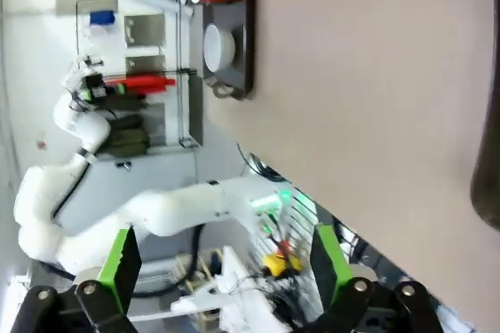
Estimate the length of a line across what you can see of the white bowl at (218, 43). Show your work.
True span ≈ 8.9 cm
Opposite edges: (219, 28), (219, 68)
Span in the image = 68 - 28 = 40 px
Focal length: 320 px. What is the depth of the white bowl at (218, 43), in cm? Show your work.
Depth = focal length · true span / span in the image = 320 · 8.9 / 40 = 71.2 cm
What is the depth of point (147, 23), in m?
3.672
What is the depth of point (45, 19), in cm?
324.2
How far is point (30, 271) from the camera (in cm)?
315.8
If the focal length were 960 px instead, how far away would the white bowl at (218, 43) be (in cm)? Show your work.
Depth = focal length · true span / span in the image = 960 · 8.9 / 40 = 213.6 cm
